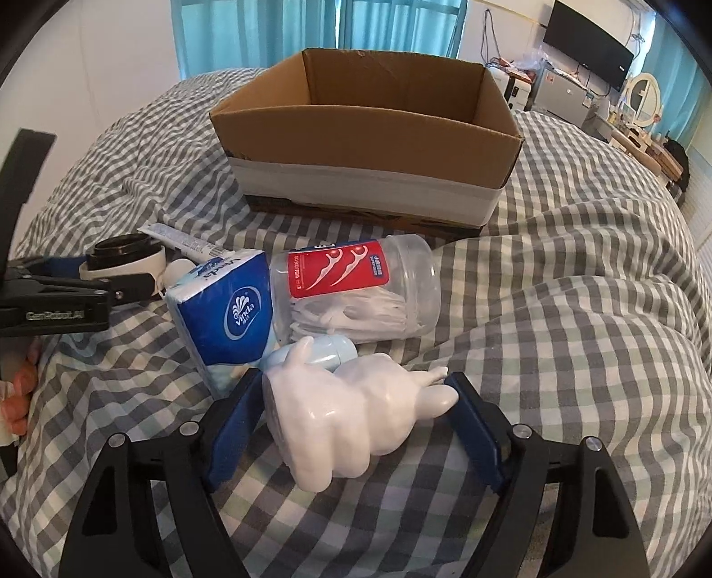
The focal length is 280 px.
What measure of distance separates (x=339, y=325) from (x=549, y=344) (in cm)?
11.4

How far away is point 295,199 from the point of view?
0.221 m

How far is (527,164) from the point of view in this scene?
0.852ft

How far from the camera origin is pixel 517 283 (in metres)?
0.181

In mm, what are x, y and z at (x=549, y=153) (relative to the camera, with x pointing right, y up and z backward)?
(241, 172, -254)

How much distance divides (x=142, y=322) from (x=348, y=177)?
182mm

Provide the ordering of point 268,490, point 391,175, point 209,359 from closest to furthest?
point 268,490 < point 209,359 < point 391,175

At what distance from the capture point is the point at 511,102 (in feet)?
4.141

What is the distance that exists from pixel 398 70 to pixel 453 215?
203 mm

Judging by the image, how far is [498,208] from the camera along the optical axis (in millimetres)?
232

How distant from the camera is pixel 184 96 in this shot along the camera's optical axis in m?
0.405

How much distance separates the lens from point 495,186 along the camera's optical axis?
165mm

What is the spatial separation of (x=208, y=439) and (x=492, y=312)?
174 millimetres

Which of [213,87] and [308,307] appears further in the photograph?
[213,87]

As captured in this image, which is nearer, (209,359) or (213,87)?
(209,359)

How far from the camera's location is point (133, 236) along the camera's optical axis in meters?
0.177

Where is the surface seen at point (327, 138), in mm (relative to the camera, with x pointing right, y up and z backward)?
(-18, 98, -162)

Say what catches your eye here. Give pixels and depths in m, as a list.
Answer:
- tissue pack (226, 307): 0.110 m
- open cardboard box (366, 168): 0.178 m
